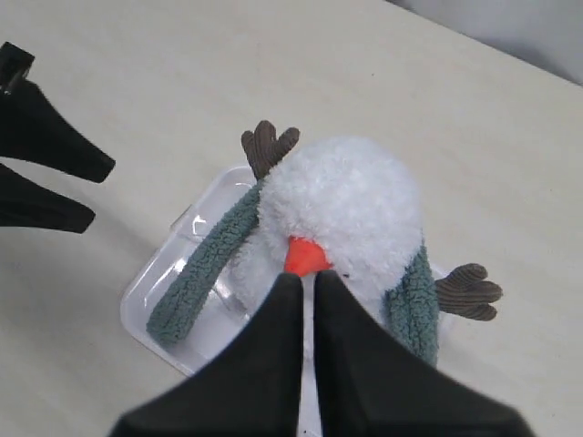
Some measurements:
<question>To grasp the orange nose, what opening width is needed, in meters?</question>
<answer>0.024 meters</answer>
